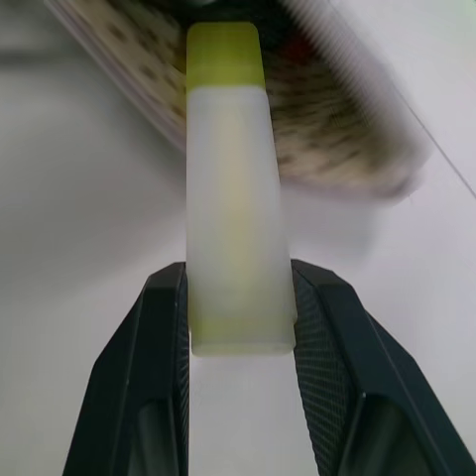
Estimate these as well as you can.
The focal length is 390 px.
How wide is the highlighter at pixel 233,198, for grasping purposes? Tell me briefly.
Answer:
To fit around the highlighter at pixel 233,198, the fingers should spread 2.3 cm.
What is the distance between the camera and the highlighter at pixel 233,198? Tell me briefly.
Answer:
The camera sees the highlighter at pixel 233,198 at a depth of 9.4 cm.
